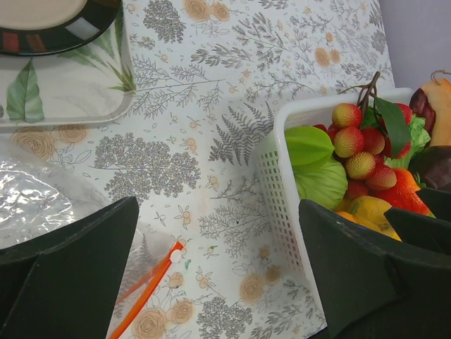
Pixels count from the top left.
Is the tool tip left of the leaf-printed tray at column 83, row 85? True or false?
Answer:
false
From fingertips to the food at column 361, row 166, what's the distance? Reply in plain English.
Answer:
The gap from the gripper tips to the food at column 361, row 166 is around 0.265m.
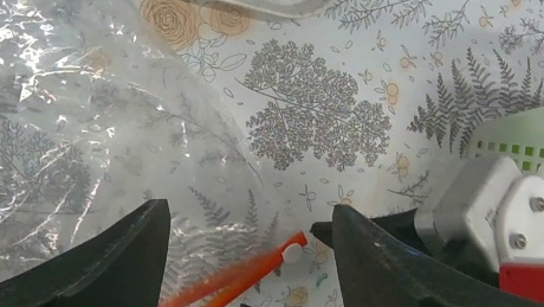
Is the tool tip left of the white basket at column 531, row 136? True or false?
Answer:
true
